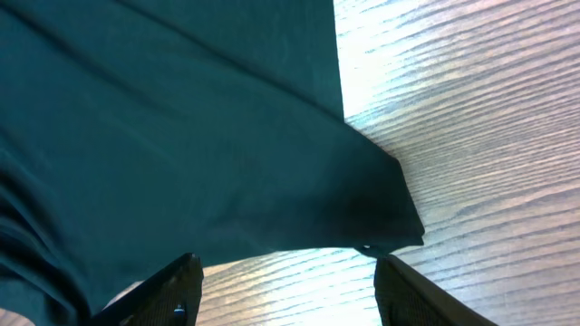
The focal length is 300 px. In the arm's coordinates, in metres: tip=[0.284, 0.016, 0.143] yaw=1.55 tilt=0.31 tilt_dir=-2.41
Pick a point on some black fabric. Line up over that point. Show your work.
Black fabric: pixel (182, 149)
Where the gripper would land: (328, 168)
Gap right in the picture ≈ -0.131 m
Gap up in the picture ≈ 0.009 m
Picture right, in the arm's axes = (cos(yaw), sin(yaw)) = (cos(1.55), sin(1.55)) = (0.021, 1.000)
Picture up, in the arm's axes = (-sin(yaw), cos(yaw)) = (-1.000, 0.021)
Move = gap right × picture right + gap up × picture up = -0.131 × (0.021, 1.000) + 0.009 × (-1.000, 0.021) = (-0.012, -0.131) m
Target = tip + move = (0.284, 0.016) + (-0.012, -0.131) = (0.272, -0.115) m
Distance to move = √((-0.012)² + (-0.131)²) = 0.132 m
Lined up before the move (within 0.02 m)? 0.132 ≥ 0.02, so no
